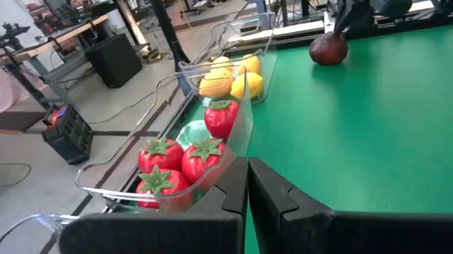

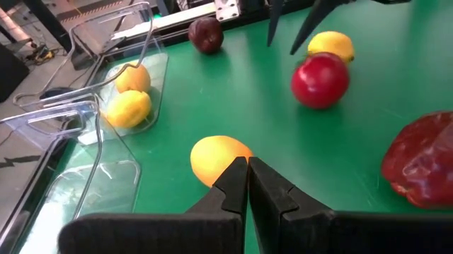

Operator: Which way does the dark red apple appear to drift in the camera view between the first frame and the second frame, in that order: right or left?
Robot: Left
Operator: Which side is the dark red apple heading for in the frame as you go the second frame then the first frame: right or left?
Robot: Right
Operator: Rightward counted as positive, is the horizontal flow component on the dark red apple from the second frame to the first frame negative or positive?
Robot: Positive
